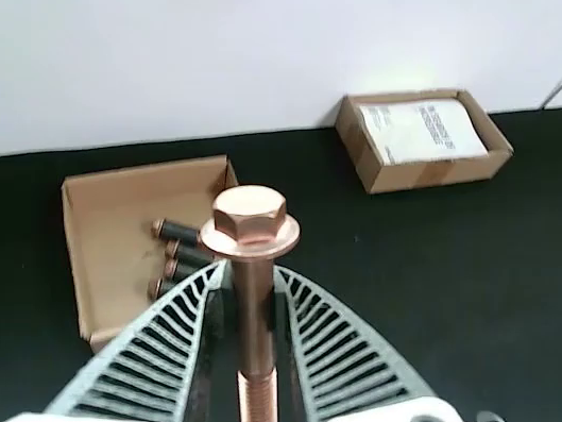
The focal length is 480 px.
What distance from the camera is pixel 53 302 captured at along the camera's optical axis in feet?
1.590

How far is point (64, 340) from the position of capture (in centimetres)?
46.3

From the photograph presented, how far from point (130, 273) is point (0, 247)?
0.132m

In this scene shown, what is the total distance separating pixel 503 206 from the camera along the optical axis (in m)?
0.695

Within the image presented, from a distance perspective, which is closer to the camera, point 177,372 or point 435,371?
point 177,372

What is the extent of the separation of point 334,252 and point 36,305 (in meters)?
0.315

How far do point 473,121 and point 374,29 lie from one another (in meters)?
0.243

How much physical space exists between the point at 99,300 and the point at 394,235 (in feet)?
1.152

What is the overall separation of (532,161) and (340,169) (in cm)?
35.6

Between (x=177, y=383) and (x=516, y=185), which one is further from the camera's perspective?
(x=516, y=185)

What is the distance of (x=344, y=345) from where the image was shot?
0.100 meters

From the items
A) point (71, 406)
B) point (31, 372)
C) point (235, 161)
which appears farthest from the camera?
point (235, 161)

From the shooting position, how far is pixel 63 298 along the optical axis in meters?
0.489

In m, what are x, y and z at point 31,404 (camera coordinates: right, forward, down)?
(-0.213, 0.421, 0.165)

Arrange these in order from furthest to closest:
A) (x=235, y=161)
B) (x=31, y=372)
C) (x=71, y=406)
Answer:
(x=235, y=161) → (x=31, y=372) → (x=71, y=406)

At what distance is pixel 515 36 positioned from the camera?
705 millimetres

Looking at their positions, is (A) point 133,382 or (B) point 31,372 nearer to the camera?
(A) point 133,382

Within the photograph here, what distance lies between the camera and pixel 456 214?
0.662 meters

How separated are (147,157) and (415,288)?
1.211 feet

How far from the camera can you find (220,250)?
0.113m

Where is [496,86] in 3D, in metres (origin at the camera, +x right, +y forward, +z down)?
(0.350, 0.779, -0.202)

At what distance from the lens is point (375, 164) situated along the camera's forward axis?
2.050ft

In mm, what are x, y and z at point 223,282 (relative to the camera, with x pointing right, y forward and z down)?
(-15, 126, 18)
